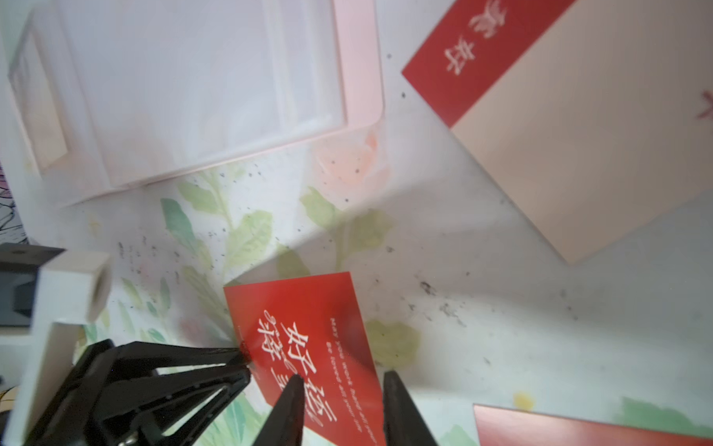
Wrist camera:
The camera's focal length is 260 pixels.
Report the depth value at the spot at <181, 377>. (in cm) 15.7 centimeters
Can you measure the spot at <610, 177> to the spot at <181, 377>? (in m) 0.230 meters
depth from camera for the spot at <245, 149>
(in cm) 14.7 centimeters
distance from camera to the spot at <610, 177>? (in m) 0.090 meters
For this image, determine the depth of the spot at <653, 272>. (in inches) 3.6 inches
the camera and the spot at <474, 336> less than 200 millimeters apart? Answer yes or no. Yes
